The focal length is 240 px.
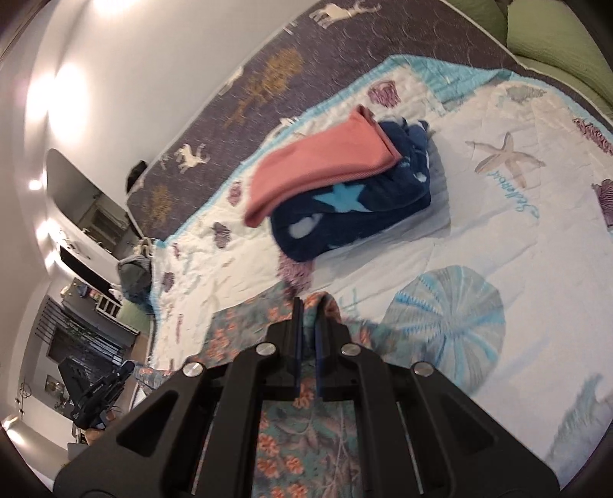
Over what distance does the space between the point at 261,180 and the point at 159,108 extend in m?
1.258

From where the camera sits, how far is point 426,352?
0.147 metres

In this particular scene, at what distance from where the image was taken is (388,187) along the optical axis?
0.697 ft

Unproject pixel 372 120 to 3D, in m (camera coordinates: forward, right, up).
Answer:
(0.233, 0.074, 0.138)

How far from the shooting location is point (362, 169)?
0.218 m

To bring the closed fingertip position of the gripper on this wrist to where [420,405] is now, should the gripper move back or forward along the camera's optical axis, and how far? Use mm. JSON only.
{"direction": "back", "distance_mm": 76}

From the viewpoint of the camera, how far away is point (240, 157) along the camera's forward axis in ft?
2.766

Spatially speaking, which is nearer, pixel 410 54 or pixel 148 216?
pixel 410 54

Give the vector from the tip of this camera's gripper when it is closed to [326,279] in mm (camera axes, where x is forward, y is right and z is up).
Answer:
(137, 22, -4)

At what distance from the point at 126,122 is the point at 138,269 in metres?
0.942

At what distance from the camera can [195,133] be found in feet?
3.309

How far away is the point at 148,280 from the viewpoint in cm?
109.4

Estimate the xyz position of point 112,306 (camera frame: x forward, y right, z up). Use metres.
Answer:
(3.079, -3.513, -1.143)

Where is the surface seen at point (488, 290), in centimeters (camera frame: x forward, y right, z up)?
(14.2, 14.2, -3.7)

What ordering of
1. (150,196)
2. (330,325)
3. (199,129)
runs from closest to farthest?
(330,325) < (199,129) < (150,196)

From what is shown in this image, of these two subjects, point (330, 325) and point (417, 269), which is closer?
point (330, 325)

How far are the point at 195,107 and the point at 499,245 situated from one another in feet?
4.445

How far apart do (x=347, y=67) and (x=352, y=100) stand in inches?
6.24

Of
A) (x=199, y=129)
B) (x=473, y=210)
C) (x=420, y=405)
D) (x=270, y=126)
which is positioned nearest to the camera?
(x=420, y=405)

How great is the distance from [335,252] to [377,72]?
23.12 inches

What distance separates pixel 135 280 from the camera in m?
1.059

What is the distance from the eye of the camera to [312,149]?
0.262 metres

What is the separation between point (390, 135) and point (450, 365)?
0.227 m

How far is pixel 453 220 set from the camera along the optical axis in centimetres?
20.1

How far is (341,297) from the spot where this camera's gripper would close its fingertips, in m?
0.116

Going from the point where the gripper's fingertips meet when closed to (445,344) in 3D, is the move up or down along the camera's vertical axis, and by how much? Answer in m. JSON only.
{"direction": "down", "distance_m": 0.038}

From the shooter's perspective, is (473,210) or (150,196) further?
(150,196)
